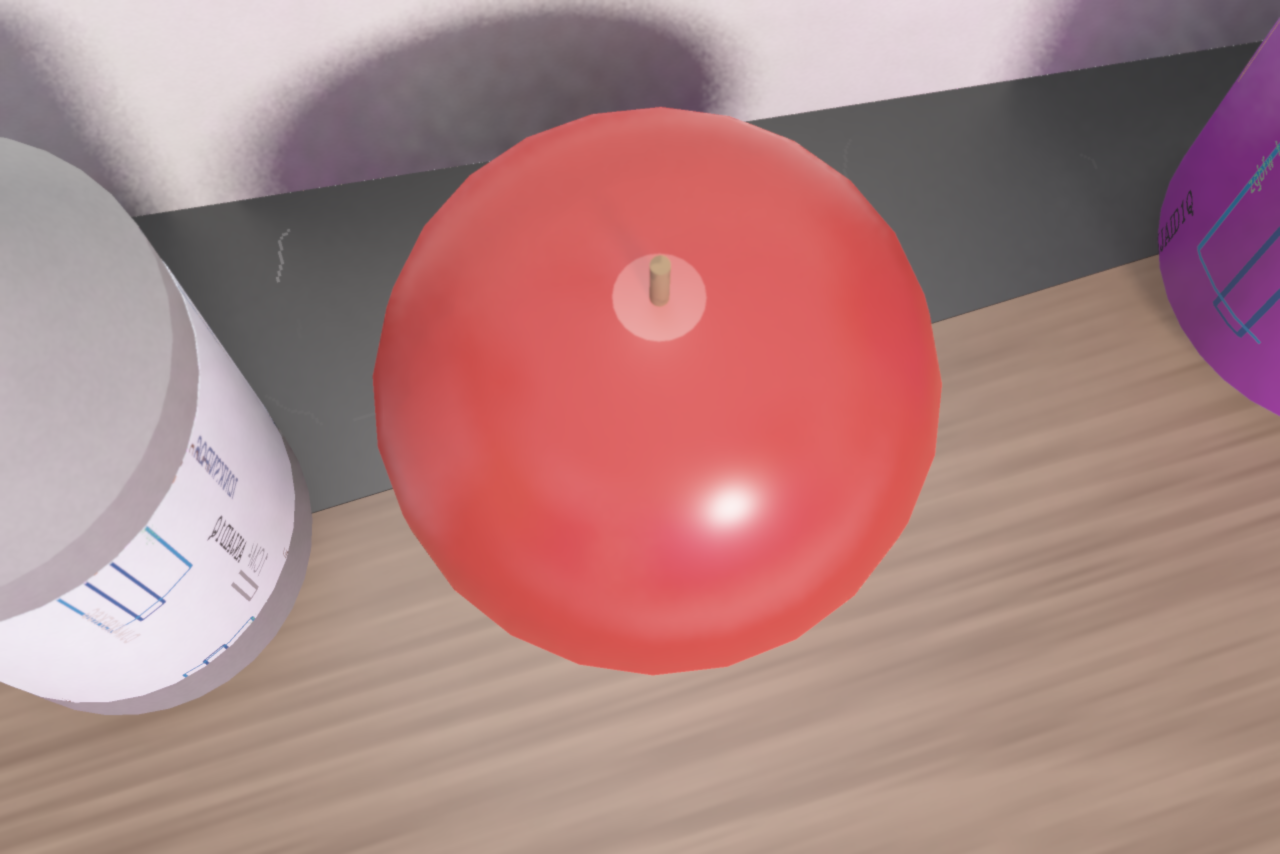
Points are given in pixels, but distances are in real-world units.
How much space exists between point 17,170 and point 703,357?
3.18 inches

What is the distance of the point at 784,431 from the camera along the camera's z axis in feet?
0.68

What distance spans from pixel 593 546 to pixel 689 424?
1.9 cm

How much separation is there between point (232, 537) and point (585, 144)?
0.07 metres

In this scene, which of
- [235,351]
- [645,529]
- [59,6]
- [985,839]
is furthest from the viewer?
[235,351]

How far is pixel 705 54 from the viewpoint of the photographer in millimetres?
270

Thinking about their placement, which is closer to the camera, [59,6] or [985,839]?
[59,6]

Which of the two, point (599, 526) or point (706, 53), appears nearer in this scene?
point (599, 526)

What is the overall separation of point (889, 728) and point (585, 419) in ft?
0.29

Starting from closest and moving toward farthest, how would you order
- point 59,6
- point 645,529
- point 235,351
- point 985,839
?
point 645,529, point 59,6, point 985,839, point 235,351

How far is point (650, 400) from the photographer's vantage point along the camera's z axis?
0.672 feet

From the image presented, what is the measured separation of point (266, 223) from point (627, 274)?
103mm

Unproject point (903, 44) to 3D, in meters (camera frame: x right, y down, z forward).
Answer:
(0.043, -0.062, 0.278)

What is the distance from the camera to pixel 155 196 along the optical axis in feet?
0.93

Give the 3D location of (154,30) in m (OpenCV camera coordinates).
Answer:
(-0.067, -0.055, 0.237)

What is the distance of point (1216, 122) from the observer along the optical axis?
0.849 ft

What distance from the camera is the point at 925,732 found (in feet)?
0.87

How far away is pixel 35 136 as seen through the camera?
25.9 cm

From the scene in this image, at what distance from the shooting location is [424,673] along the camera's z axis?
26.8 cm

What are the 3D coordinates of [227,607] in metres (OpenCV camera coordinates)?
(-0.058, 0.025, 0.241)

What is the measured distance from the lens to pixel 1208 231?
10.14 inches

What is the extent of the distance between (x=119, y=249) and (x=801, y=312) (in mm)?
80
